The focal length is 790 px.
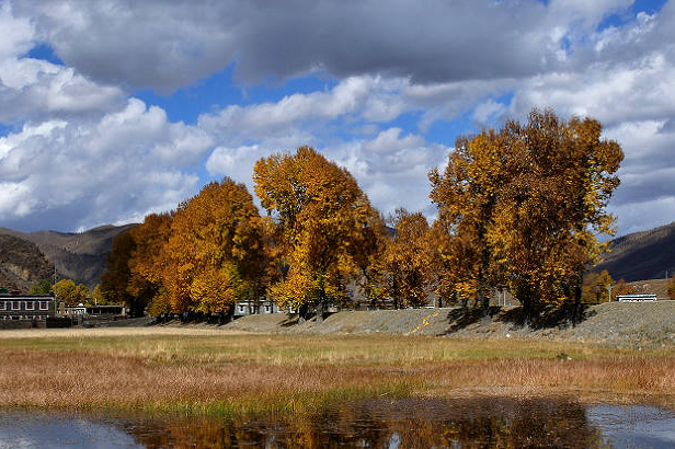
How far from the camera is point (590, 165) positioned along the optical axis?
2386 inches

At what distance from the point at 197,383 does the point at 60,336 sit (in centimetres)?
5189

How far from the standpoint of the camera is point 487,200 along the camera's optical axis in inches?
2451

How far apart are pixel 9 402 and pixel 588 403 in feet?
59.4

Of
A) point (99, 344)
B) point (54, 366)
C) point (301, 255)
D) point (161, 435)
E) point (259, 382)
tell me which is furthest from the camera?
point (301, 255)

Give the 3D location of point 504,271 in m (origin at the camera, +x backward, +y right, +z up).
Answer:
(-62.83, 13.11, -3.69)

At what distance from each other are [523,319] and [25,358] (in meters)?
37.4

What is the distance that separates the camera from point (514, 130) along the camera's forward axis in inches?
2476

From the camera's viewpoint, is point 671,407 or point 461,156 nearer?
point 671,407

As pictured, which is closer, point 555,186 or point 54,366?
point 54,366

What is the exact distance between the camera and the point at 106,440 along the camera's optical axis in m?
18.5

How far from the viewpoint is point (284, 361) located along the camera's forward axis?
36.7m

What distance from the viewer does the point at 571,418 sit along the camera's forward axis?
849 inches

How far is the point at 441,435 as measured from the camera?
759 inches

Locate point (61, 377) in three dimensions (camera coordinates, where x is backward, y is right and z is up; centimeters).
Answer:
(-2997, -1065, -591)

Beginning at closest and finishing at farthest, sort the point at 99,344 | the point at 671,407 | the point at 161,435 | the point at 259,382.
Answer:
the point at 161,435, the point at 671,407, the point at 259,382, the point at 99,344

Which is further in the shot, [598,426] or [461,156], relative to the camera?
[461,156]

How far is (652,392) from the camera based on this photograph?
26605mm

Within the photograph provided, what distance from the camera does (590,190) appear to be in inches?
2361

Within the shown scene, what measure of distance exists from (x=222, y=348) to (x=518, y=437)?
1219 inches

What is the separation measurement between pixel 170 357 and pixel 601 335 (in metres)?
27.3

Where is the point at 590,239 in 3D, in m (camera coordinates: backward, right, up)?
(-58.69, 18.42, -1.11)

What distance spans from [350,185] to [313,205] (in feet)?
14.7
